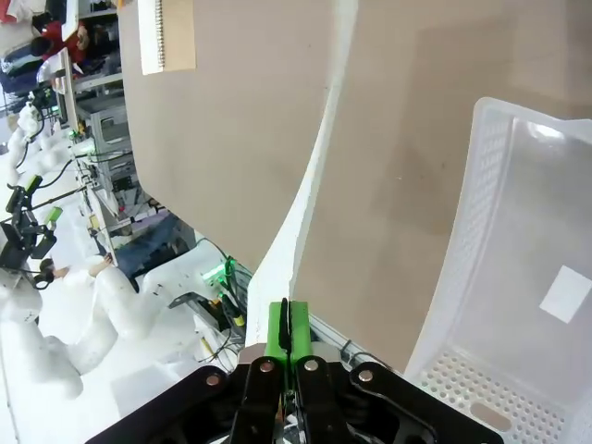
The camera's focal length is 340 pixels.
* **lens-to-point at x=74, y=244 distance (centimetres):** 227
* **lens-to-basket wall at x=453, y=268 distance (centimetres):** 24
* **the point at x=38, y=331 / the basket wall at x=453, y=268 distance (centimetres):** 95
* **the point at x=506, y=231 ↔ the point at x=277, y=195 distance (centimetres):** 31
* **depth of the point at x=38, y=331 (centimetres):** 67
* **the point at x=277, y=195 camera distance (centimetres):** 48
